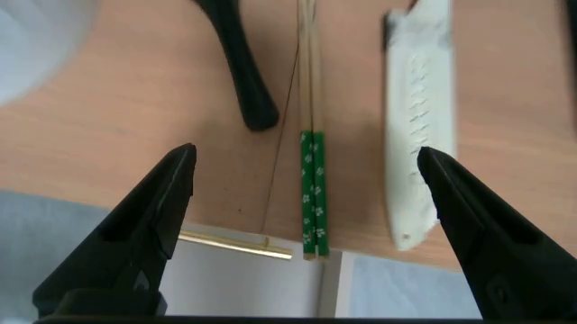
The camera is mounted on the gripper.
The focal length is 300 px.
Prompt: Tell me how far into the scene the knife at (419,126) sits, measured from the camera.
Response: 20.1 cm

Prompt: Find the depth of the chopsticks at (312,193).
Response: 18.8 cm

Prompt: What is the direct line distance between point (359,117) and the knife at (419,126)?
Response: 4.1 cm

